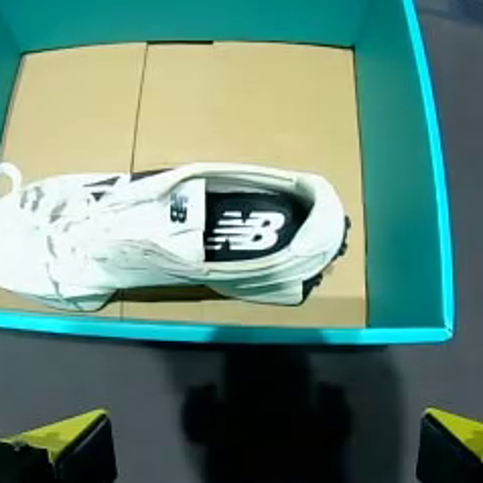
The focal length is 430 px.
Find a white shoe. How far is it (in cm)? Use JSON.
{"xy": [159, 228], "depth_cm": 25.8}
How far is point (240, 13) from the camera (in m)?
0.349
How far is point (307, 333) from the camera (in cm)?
22.1
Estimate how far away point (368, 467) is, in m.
0.349
